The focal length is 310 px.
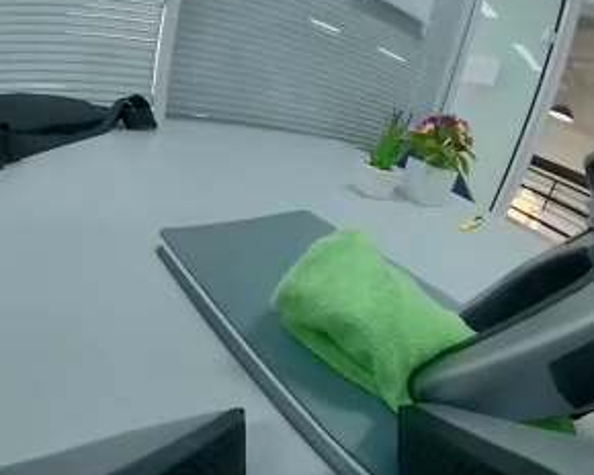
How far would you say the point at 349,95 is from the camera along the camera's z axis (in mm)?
999

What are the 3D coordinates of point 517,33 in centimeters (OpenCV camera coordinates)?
(118.6, -115.2, 131.2)

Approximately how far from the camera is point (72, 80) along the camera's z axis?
2.053 feet

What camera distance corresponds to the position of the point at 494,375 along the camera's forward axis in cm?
7.7

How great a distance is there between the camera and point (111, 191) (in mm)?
285

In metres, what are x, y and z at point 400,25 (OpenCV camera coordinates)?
(0.350, -0.749, 0.941)

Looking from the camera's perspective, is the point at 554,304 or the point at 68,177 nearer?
the point at 554,304

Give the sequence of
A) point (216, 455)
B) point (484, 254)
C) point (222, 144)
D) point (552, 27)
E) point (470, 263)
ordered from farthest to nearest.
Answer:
point (552, 27)
point (222, 144)
point (484, 254)
point (470, 263)
point (216, 455)

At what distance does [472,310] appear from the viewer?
5.09 inches

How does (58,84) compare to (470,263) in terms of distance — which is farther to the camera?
(58,84)

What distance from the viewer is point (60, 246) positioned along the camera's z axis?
0.185 metres

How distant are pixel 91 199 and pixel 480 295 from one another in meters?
0.315

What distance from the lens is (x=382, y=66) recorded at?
3.262ft

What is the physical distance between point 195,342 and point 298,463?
0.074 meters

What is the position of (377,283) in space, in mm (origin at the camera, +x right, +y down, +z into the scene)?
(29, 17, 108)

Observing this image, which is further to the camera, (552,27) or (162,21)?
(552,27)

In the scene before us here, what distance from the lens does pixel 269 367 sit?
0.123 metres

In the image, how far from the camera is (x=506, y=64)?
1.390 metres

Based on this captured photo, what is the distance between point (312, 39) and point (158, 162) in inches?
28.08

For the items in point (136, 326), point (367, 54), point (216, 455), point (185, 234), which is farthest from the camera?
point (367, 54)

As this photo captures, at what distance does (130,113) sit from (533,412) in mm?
719

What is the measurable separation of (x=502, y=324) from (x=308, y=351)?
8.3 centimetres

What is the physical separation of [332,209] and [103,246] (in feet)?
0.794
